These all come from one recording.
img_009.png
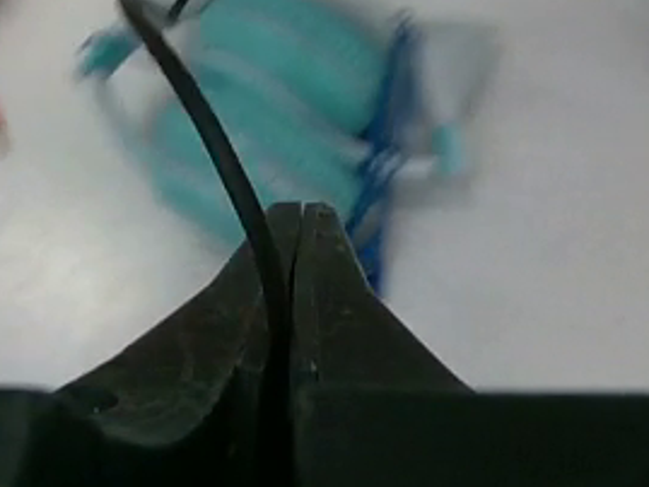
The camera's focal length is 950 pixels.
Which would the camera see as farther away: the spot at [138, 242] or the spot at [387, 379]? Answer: The spot at [138, 242].
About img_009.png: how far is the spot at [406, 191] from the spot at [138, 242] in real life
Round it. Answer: Around 12cm.
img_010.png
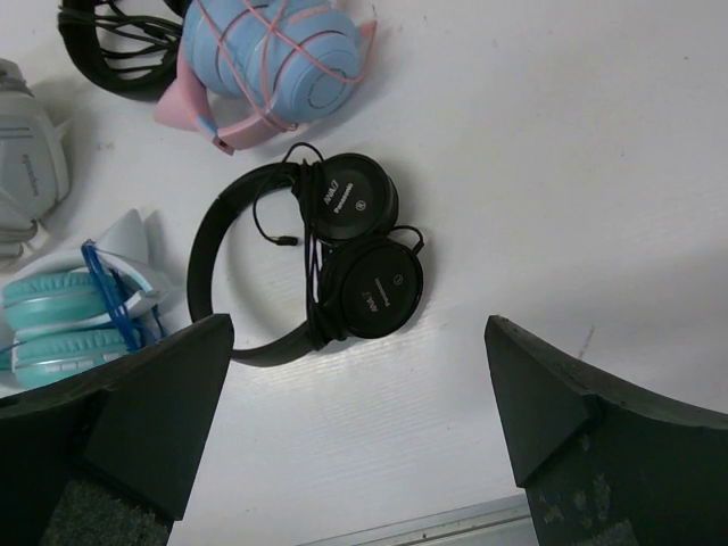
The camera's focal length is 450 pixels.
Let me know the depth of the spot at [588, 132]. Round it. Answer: Around 30cm.
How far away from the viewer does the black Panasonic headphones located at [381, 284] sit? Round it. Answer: Around 29cm.
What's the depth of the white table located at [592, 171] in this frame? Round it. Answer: Around 29cm.
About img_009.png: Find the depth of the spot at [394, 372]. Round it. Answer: Around 9cm.
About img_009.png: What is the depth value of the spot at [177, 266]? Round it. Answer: Around 43cm.
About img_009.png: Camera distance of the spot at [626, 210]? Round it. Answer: Around 42cm.
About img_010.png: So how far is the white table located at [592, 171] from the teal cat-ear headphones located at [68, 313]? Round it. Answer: Around 39cm.
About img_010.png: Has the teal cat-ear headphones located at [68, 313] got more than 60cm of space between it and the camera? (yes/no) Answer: No.
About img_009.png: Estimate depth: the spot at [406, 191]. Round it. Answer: Around 43cm.
